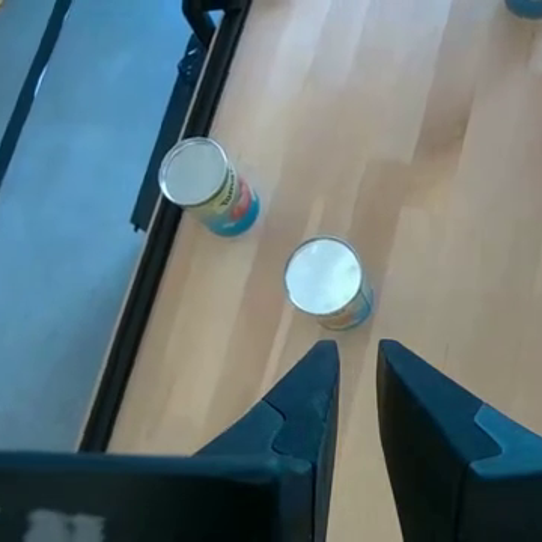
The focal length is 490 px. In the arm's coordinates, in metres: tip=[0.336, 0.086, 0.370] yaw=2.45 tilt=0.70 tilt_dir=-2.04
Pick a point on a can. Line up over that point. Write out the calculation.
Can: pixel (204, 185)
Going straight down, the gripper lands at: (397, 425)
Offset right in the image ≈ -0.163 m
Offset up in the image ≈ 0.211 m
Image right, in the arm's axes = (cos(yaw), sin(yaw)) = (cos(2.45), sin(2.45)) = (-0.770, 0.638)
Image up, in the arm's axes = (-sin(yaw), cos(yaw)) = (-0.638, -0.770)
Move = offset right × image right + offset up × image up = -0.163 × (-0.770, 0.638) + 0.211 × (-0.638, -0.770) = (-0.009, -0.266) m
New position = tip + move = (0.336, 0.086) + (-0.009, -0.266) = (0.327, -0.180) m
Length of the move = √((-0.009)² + (-0.266)²) = 0.266 m
Lined up before the move (within 0.02 m)? 0.266 ≥ 0.02, so no
